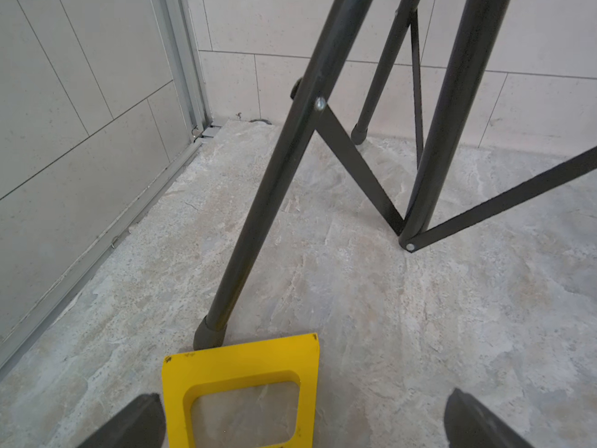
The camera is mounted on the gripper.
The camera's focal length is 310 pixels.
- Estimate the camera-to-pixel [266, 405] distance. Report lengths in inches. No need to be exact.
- From where the picture was taken, pixel [266, 405] is about 7 inches away.
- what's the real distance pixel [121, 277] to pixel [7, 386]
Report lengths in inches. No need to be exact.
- Taking depth into account, pixel [121, 277] and pixel [7, 386] are 3 inches apart.
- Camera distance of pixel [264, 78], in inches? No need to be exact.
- The camera is separated from pixel [264, 78] by 17 inches.
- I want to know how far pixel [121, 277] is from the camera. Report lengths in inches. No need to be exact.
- Along the camera's viewing axis, pixel [121, 277] is 10 inches out.
